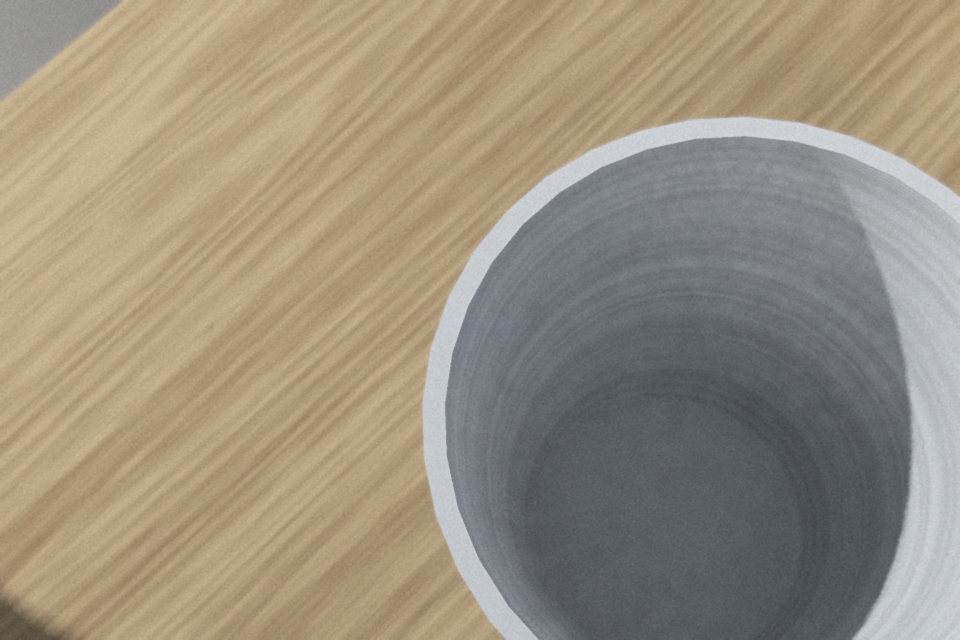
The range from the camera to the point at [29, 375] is 28.2 cm.
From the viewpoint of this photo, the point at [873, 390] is 21.8 cm away.
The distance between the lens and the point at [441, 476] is 16.7 cm.
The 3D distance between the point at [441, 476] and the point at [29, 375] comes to 14.9 cm.
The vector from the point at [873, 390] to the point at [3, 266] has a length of 19.2 cm.
